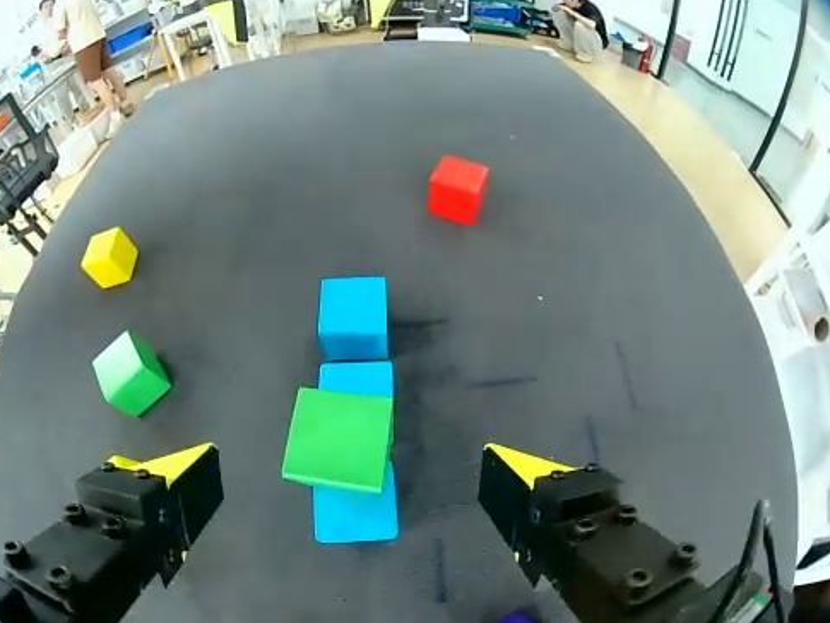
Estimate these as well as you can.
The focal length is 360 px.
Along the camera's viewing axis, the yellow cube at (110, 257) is 204 mm out.
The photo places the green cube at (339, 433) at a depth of 104 mm.
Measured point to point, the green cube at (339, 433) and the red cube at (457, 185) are 162 mm apart.
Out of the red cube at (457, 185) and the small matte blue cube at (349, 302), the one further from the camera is the red cube.
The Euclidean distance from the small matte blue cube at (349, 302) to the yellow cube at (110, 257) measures 178 mm.
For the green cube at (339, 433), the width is 30 mm.
